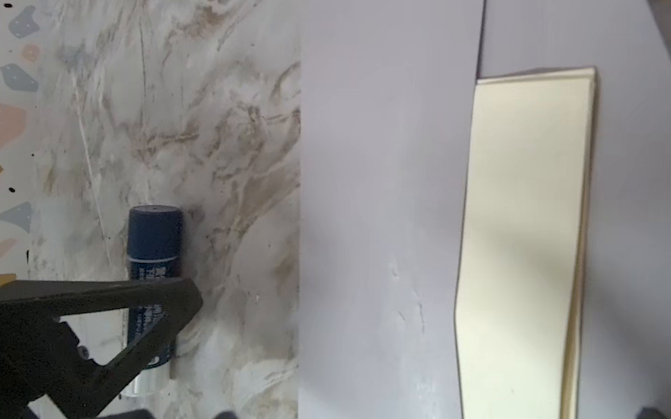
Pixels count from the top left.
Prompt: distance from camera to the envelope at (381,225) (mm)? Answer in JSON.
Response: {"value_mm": 166}

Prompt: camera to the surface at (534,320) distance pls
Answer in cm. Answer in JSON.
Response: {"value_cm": 12.0}

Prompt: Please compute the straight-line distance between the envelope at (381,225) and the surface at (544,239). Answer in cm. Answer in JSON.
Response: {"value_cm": 6.3}

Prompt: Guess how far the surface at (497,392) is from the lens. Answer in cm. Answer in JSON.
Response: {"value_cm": 13.0}

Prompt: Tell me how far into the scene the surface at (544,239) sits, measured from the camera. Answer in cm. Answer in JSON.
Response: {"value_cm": 11.6}

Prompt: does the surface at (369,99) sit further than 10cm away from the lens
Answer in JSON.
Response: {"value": true}

